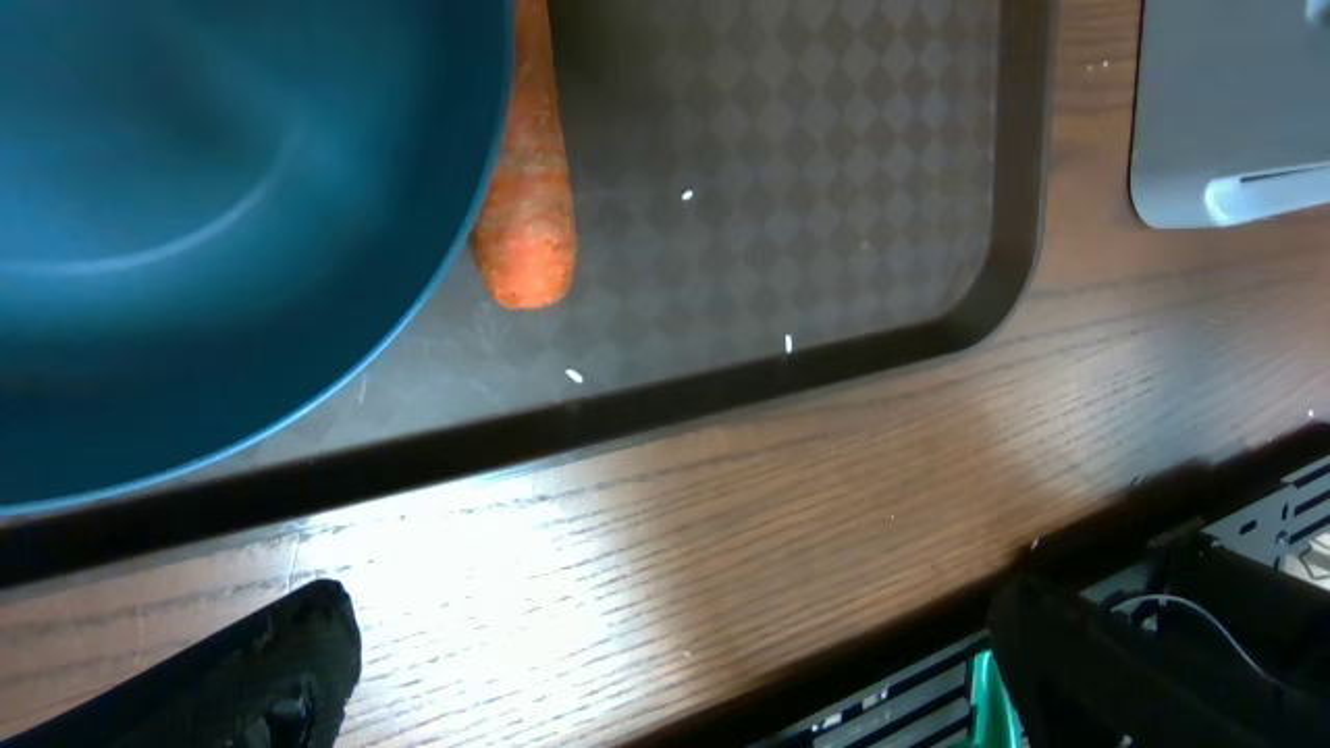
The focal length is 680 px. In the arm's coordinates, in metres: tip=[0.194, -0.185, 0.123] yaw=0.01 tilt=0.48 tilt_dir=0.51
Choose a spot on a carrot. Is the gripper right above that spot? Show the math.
Carrot: pixel (524, 227)
Going straight down, the gripper lands at: (492, 394)
Error right in the picture ~ 0.006 m
Error up in the picture ~ 0.052 m
Picture right, in the arm's axes = (cos(yaw), sin(yaw)) = (cos(0.01), sin(0.01)) = (1.000, 0.010)
Picture up, in the arm's axes = (-sin(yaw), cos(yaw)) = (-0.010, 1.000)
Move = error right * picture right + error up * picture up = 0.006 * (1.000, 0.010) + 0.052 * (-0.010, 1.000) = (0.005, 0.052) m
Target = tip + move = (0.194, -0.185) + (0.005, 0.052) = (0.199, -0.133) m
Distance to move = sqrt(0.005**2 + 0.052**2) = 0.052 m
Lined up (within 0.02 m)? 0.052 >= 0.02, so no
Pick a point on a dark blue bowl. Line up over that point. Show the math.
Dark blue bowl: pixel (252, 138)
Going straight down, the gripper lands at: (492, 394)
Error right in the picture ~ -0.057 m
Error up in the picture ~ 0.074 m
Picture right, in the arm's axes = (cos(yaw), sin(yaw)) = (cos(0.01), sin(0.01)) = (1.000, 0.010)
Picture up, in the arm's axes = (-sin(yaw), cos(yaw)) = (-0.010, 1.000)
Move = error right * picture right + error up * picture up = -0.057 * (1.000, 0.010) + 0.074 * (-0.010, 1.000) = (-0.058, 0.073) m
Target = tip + move = (0.194, -0.185) + (-0.058, 0.073) = (0.136, -0.112) m
Distance to move = sqrt((-0.058)**2 + 0.073**2) = 0.093 m
Lined up already (within 0.02 m)? 0.093 >= 0.02, so no
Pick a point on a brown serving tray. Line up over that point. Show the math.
Brown serving tray: pixel (811, 134)
Going straight down, the gripper lands at: (492, 394)
Error right in the picture ~ 0.114 m
Error up in the picture ~ 0.084 m
Picture right, in the arm's axes = (cos(yaw), sin(yaw)) = (cos(0.01), sin(0.01)) = (1.000, 0.010)
Picture up, in the arm's axes = (-sin(yaw), cos(yaw)) = (-0.010, 1.000)
Move = error right * picture right + error up * picture up = 0.114 * (1.000, 0.010) + 0.084 * (-0.010, 1.000) = (0.113, 0.085) m
Target = tip + move = (0.194, -0.185) + (0.113, 0.085) = (0.307, -0.100) m
Distance to move = sqrt(0.113**2 + 0.085**2) = 0.141 m
Lined up already (within 0.02 m)? 0.141 >= 0.02, so no
